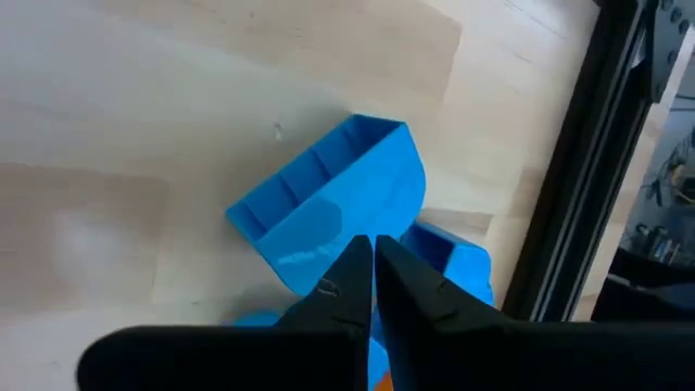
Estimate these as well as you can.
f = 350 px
| nearer item, the surface at [618, 97] vs the surface at [106, 206] | the surface at [106, 206] |
| the hollow blue block located at [330, 204] vs the surface at [579, 139] nearer camera | the hollow blue block located at [330, 204] |
| camera-to-surface at [231, 193] distance | 12.6cm |
